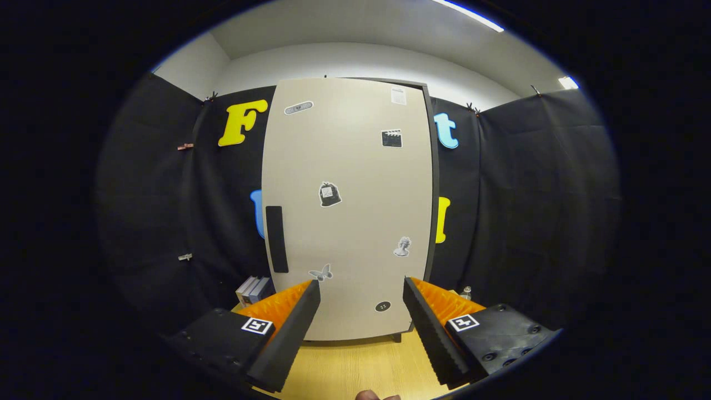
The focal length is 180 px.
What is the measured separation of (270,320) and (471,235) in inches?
44.24

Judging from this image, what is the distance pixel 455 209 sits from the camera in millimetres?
1043

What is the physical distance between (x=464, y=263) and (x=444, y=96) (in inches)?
51.68

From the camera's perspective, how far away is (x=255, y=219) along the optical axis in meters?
0.878

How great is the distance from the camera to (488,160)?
0.808 meters

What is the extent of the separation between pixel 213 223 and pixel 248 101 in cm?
87.0

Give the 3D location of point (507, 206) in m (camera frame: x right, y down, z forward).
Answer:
(0.736, -0.005, 0.690)

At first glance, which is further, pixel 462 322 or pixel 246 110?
pixel 246 110

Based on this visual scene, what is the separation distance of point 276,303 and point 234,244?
3.324 ft

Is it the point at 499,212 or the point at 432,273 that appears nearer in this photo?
the point at 499,212

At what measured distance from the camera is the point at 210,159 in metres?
0.758

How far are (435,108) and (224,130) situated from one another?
1.349m

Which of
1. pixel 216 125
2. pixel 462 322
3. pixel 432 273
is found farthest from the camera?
pixel 432 273

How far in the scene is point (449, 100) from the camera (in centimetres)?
98.8

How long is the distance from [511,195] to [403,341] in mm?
878

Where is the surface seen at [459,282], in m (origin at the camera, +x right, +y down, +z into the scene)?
(0.640, 0.555, 0.954)

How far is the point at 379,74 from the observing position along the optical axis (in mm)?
919

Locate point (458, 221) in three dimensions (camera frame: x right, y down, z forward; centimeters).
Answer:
(61.3, 10.5, 101.9)

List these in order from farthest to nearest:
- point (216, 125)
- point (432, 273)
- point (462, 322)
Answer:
1. point (432, 273)
2. point (216, 125)
3. point (462, 322)

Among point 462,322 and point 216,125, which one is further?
point 216,125

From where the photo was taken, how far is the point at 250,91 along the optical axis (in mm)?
765

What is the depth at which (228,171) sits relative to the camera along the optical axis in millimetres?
813

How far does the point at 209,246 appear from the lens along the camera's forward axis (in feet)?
2.566
